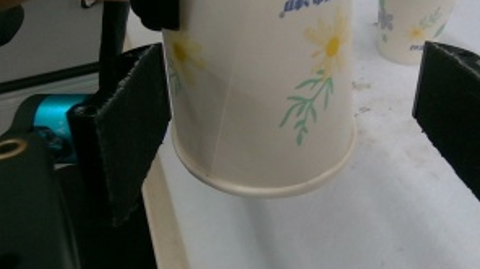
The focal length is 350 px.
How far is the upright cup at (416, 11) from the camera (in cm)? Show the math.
Real size: about 6.0 cm
Endpoints: (379, 10), (451, 12)
Apparent size = sqrt((451 - 379)^2 + (12 - 10)^2) = 72 px
Depth = focal length * real size / apparent size = 350 * 6.0 / 72 = 29.2 cm
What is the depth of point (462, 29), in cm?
37.8
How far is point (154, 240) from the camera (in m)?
0.211
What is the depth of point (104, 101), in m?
0.073
